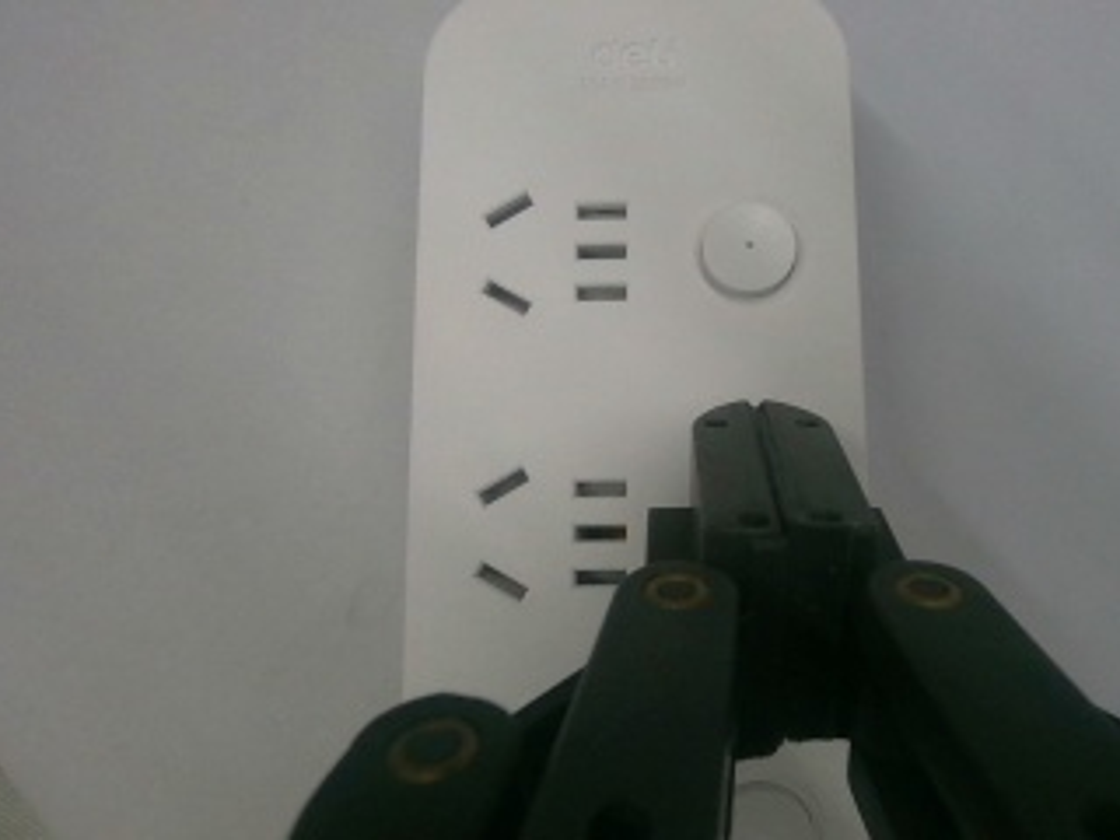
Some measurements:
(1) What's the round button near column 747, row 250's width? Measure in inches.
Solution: about 0.6 in
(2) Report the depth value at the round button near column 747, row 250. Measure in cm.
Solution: about 11.4 cm
